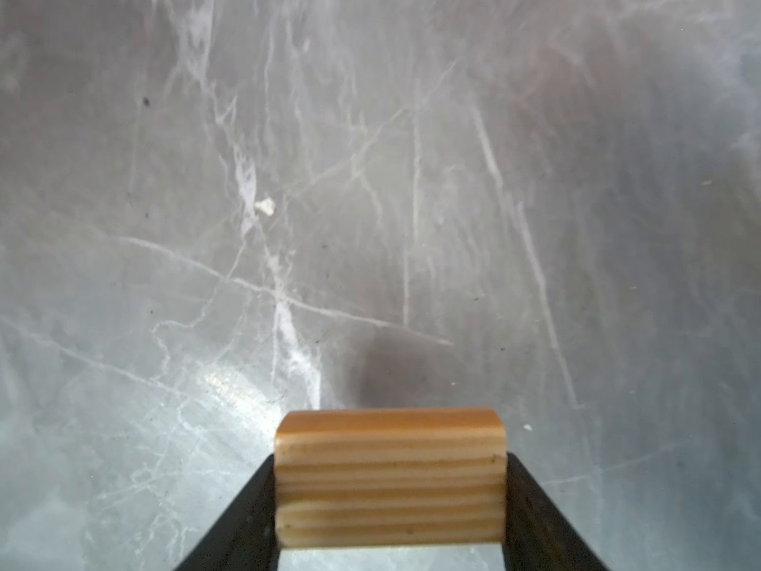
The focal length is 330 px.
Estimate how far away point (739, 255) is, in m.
0.140
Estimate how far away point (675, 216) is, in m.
0.138
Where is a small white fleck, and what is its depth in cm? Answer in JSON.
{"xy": [264, 206], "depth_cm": 13.1}
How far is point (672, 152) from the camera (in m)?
0.138
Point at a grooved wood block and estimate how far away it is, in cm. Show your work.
Pixel: (398, 476)
Endpoints: (276, 480), (505, 474)
Size in the image = sqrt((505 - 276)^2 + (480 - 474)^2) = 229 px
Physical size ≈ 5.9 cm
Depth = focal length * physical size / size in the image = 330 * 5.9 / 229 = 8.5 cm
